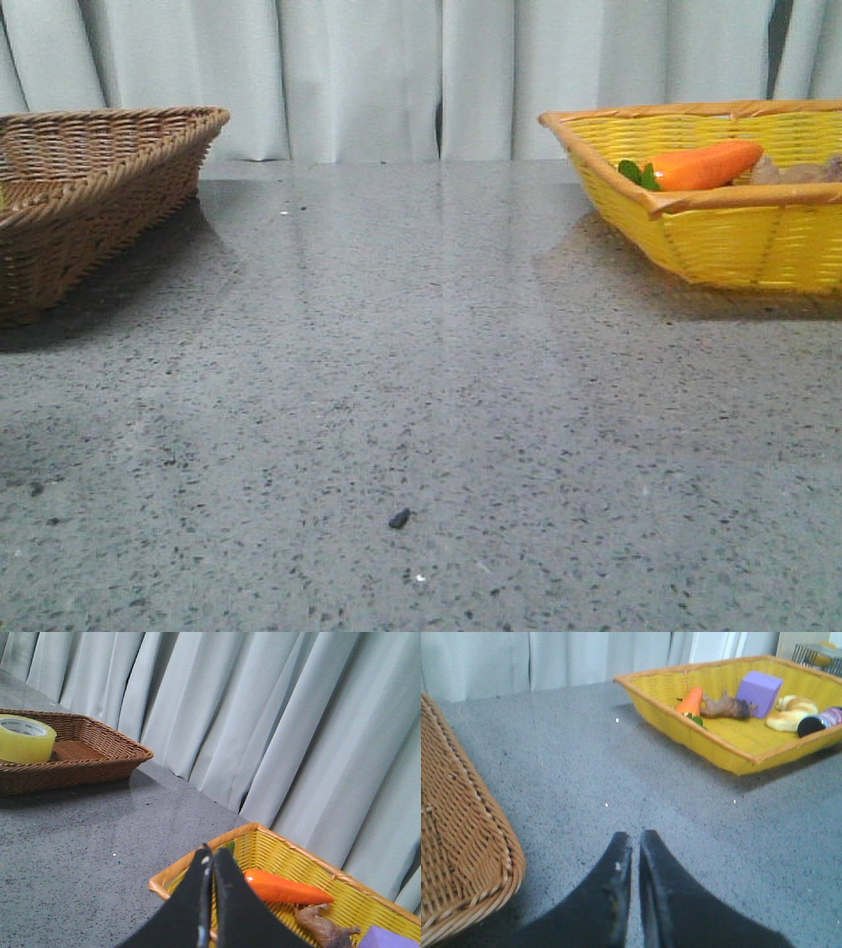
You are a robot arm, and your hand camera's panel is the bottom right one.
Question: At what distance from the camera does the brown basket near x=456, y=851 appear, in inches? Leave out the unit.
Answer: 10.9

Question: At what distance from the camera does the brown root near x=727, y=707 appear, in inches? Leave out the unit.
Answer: 22.6

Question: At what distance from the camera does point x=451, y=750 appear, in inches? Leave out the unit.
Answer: 12.4

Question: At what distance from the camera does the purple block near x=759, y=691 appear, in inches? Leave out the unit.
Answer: 22.9

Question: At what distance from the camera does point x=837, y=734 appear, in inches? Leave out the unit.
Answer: 18.9

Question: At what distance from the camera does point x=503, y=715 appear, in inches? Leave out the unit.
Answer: 20.6

